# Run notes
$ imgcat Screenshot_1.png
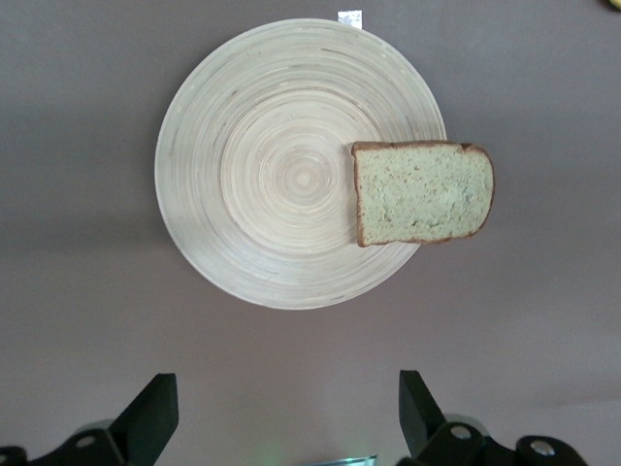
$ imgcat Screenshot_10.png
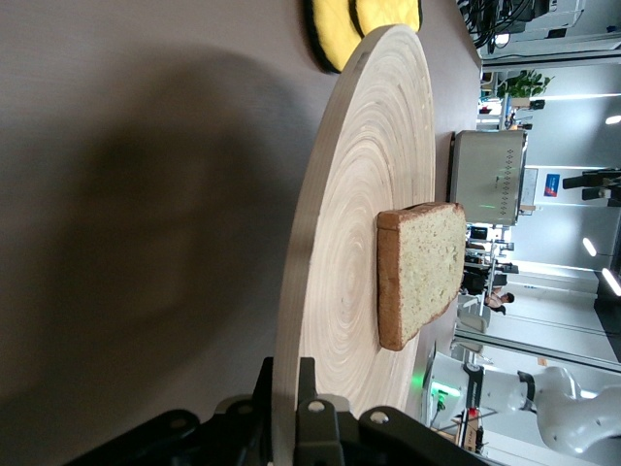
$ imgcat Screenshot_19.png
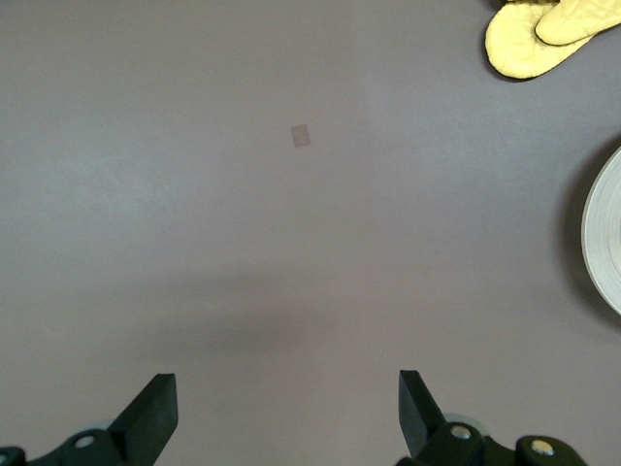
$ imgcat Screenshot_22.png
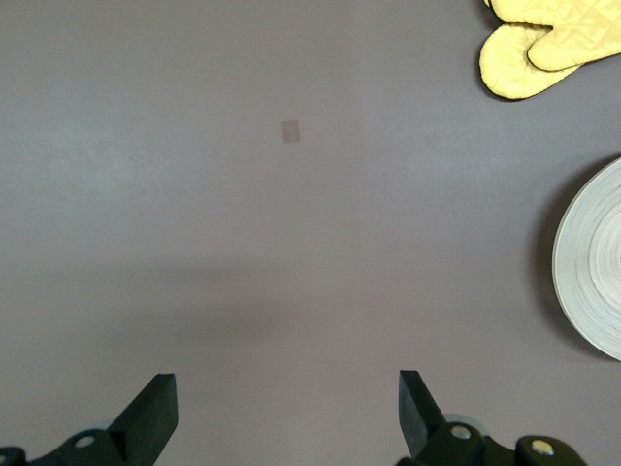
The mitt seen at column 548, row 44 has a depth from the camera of 473 millimetres.
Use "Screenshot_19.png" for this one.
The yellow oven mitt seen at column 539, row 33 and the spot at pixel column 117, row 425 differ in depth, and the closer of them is the spot at pixel column 117, row 425.
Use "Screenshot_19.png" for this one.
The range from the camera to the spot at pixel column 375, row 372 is 555 millimetres.
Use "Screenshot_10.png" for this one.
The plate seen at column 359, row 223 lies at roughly 252 millimetres from the camera.
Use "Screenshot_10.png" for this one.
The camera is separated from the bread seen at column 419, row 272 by 319 millimetres.
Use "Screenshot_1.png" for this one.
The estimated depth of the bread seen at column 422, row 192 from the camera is 395 millimetres.
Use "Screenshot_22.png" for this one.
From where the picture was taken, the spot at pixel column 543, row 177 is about 516 millimetres away.
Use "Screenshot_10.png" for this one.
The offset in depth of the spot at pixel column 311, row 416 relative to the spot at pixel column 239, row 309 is -136 millimetres.
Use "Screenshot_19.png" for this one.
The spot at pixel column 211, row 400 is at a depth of 589 millimetres.
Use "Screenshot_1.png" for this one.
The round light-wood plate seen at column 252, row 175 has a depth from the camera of 403 millimetres.
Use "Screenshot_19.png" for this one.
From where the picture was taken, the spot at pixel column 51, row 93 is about 568 millimetres away.
